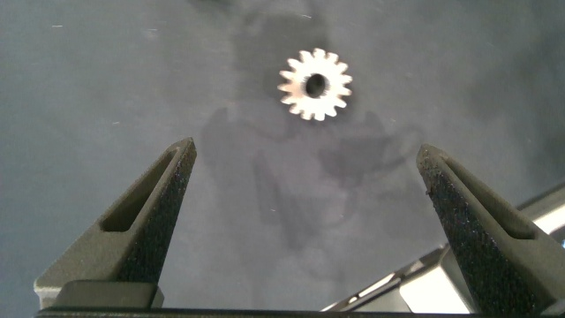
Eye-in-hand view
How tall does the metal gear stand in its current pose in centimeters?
2.5 centimetres.

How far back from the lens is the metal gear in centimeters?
17.7 centimetres.

